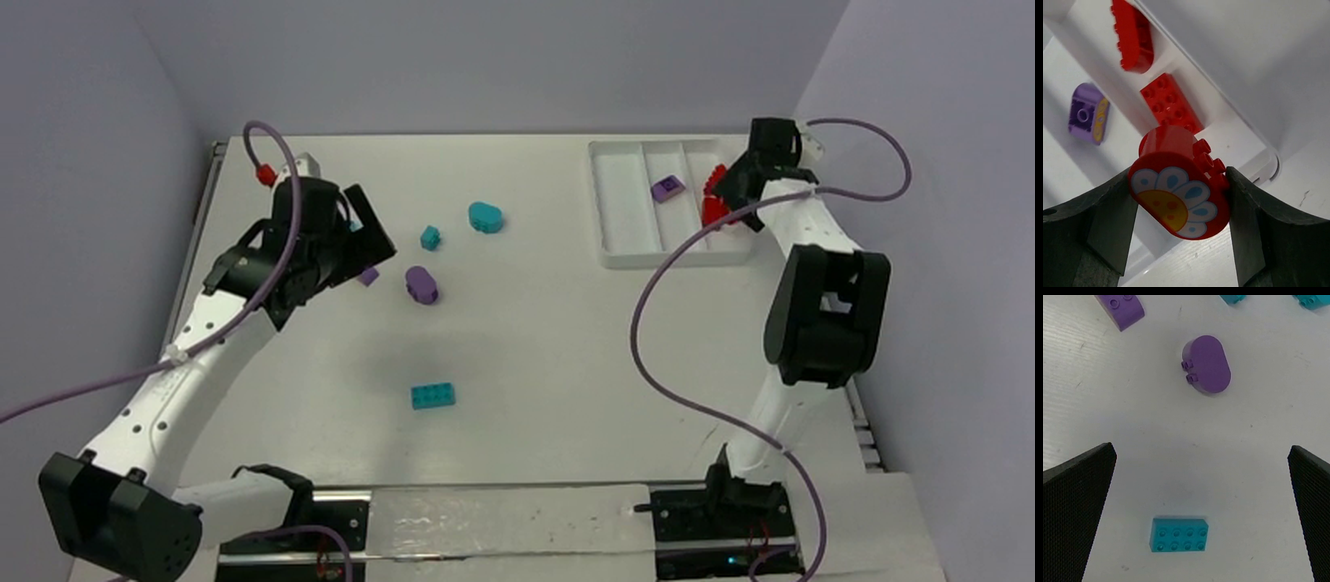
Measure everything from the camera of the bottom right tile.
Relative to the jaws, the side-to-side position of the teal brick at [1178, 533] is 3cm left.
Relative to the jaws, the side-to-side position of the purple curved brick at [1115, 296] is 9cm left.
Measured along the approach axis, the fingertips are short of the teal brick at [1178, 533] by 3cm.
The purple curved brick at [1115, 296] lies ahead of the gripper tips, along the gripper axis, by 19cm.
